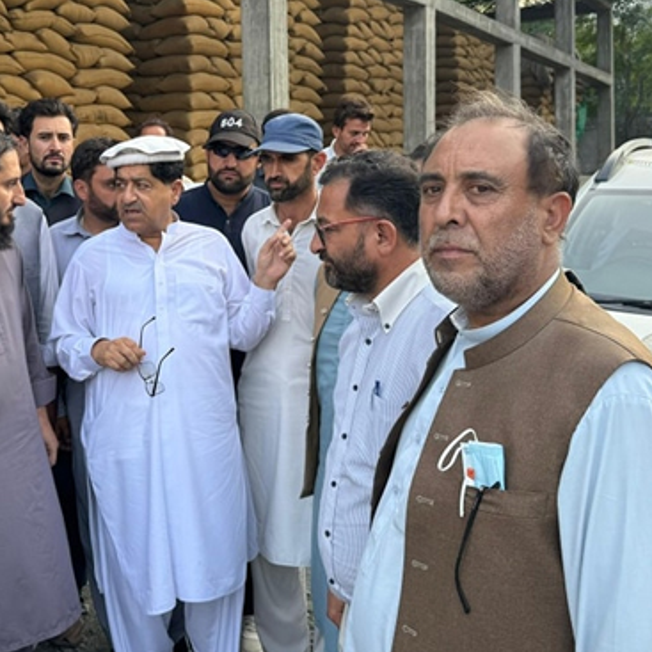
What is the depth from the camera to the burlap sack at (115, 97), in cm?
598.8
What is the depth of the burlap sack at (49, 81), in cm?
546.1
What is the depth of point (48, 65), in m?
5.480
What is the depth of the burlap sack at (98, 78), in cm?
594.1
